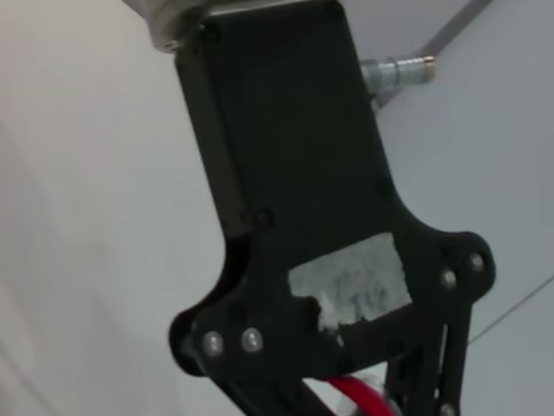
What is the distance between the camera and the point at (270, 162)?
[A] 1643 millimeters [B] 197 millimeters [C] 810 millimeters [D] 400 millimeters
B
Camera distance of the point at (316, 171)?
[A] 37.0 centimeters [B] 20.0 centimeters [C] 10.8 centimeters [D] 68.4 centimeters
B
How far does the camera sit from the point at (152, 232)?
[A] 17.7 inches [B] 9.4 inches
A
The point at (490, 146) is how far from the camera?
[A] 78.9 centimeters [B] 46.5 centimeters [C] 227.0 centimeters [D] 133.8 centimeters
A
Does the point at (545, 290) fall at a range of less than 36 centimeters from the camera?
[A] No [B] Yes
A
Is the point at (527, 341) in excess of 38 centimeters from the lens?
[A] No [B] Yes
B
